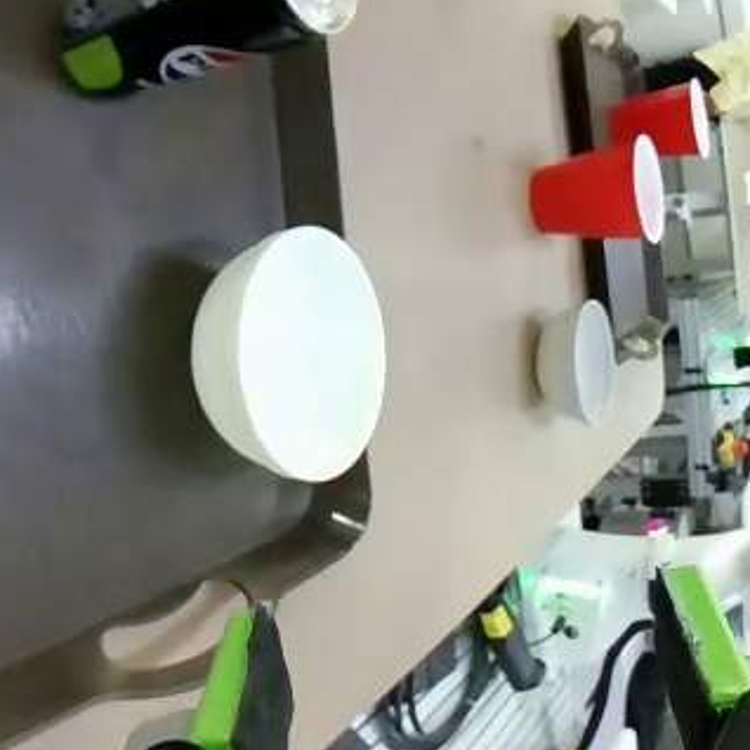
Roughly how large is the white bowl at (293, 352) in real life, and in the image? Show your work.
Physical span ~ 10.7 cm
Edges: (288, 229), (288, 477)
Apparent span = 477 - 229 = 248 px
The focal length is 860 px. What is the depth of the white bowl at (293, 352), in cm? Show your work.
Distance = focal length * physical span / apparent span = 860 * 10.7 / 248 = 37.1 cm
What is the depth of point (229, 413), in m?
0.345
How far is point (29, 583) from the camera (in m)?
0.303
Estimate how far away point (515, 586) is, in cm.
101.7
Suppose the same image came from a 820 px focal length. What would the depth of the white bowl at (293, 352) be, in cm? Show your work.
Distance = focal length * physical span / apparent span = 820 * 10.7 / 248 = 35.4 cm
